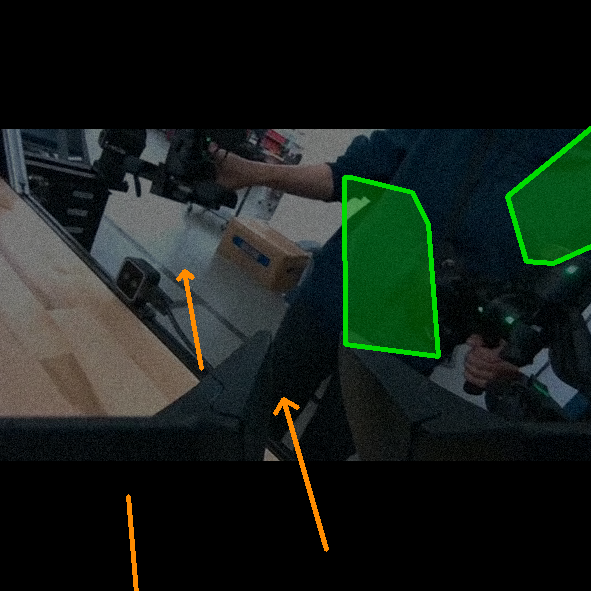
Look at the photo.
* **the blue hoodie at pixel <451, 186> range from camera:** 55 cm
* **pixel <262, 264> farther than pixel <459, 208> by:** 247 cm
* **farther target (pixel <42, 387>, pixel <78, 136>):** Pixel <78, 136>
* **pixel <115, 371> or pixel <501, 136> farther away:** Pixel <501, 136>
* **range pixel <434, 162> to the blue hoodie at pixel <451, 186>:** 5 cm
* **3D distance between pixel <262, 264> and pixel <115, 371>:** 268 cm
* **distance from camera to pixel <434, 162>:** 56 cm
